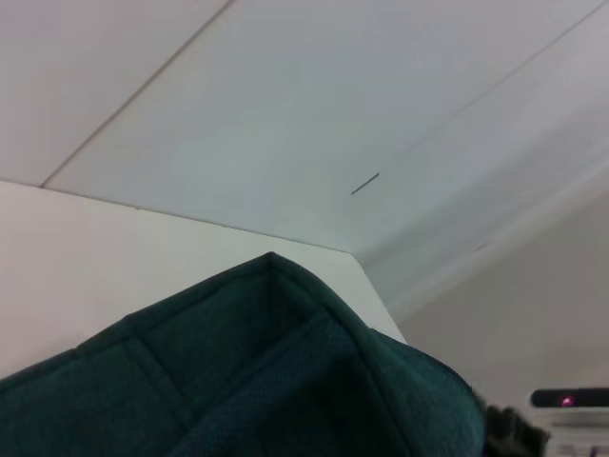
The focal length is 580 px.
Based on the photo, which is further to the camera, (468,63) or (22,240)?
(468,63)

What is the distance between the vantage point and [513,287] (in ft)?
5.031

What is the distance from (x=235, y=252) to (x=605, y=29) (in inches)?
18.56

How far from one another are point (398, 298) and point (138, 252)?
985 mm

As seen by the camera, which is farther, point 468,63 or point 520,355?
point 520,355

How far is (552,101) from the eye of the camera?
0.748 meters

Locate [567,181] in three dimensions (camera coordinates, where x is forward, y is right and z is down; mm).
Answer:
(1154, 531, -99)

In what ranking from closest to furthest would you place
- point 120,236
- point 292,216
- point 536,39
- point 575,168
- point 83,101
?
point 83,101 < point 120,236 < point 536,39 < point 292,216 < point 575,168

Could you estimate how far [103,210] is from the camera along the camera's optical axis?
1.565 feet

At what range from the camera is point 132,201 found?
50.4cm

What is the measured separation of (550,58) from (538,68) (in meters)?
0.015

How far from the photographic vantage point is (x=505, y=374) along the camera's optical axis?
1.521m

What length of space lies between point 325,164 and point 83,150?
265 millimetres

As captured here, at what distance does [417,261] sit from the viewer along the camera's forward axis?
116.3 cm

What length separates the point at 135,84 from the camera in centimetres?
38.2

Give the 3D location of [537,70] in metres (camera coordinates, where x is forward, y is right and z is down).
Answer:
(0.646, 0.263, -0.178)

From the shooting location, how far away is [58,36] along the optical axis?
0.324m

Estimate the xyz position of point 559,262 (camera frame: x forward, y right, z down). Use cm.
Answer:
(149.7, 66.9, 7.9)

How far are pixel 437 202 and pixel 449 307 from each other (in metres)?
0.767

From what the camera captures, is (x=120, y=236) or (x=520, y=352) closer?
(x=120, y=236)

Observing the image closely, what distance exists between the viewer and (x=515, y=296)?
153.0 cm

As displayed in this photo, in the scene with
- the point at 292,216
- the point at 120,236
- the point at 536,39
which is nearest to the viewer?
the point at 120,236

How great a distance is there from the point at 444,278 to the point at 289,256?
0.807 m
